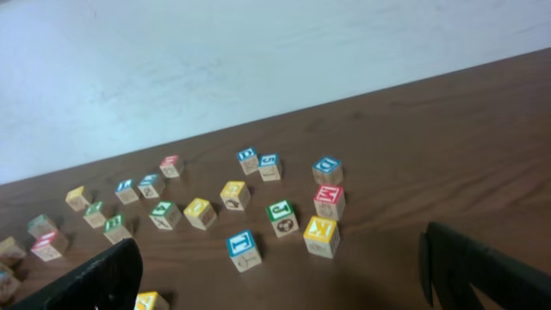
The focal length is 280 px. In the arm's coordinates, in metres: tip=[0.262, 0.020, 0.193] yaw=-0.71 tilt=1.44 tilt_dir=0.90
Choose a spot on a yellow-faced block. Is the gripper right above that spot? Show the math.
Yellow-faced block: at (322, 237)
Going straight down, the gripper lands: below the picture
Error right in the picture ≈ 0.011 m
Error up in the picture ≈ 0.145 m
Picture right, in the arm's axes = (cos(yaw), sin(yaw)) = (cos(-0.71), sin(-0.71)) = (0.758, -0.652)
Picture up, in the arm's axes = (-sin(yaw), cos(yaw)) = (0.652, 0.758)
Move = error right × picture right + error up × picture up = 0.011 × (0.758, -0.652) + 0.145 × (0.652, 0.758) = (0.103, 0.103) m
Target = tip + move = (0.262, 0.020) + (0.103, 0.103) = (0.365, 0.123) m
Length of the move = √(0.103² + 0.103²) = 0.146 m
Lined up (within 0.02 m)? 0.146 ≥ 0.02, so no
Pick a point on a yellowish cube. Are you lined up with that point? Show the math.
Yellowish cube: at (236, 194)
Going straight down, the gripper lands: below the picture
Error right in the picture ≈ -0.098 m
Error up in the picture ≈ 0.243 m
Picture right, in the arm's axes = (cos(yaw), sin(yaw)) = (cos(-0.71), sin(-0.71)) = (0.758, -0.652)
Picture up, in the arm's axes = (-sin(yaw), cos(yaw)) = (0.652, 0.758)
Move = error right × picture right + error up × picture up = -0.098 × (0.758, -0.652) + 0.243 × (0.652, 0.758) = (0.084, 0.248) m
Target = tip + move = (0.262, 0.020) + (0.084, 0.248) = (0.346, 0.268) m
Length of the move = √(0.084² + 0.248²) = 0.262 m
Lined up (within 0.02 m)? 0.262 ≥ 0.02, so no
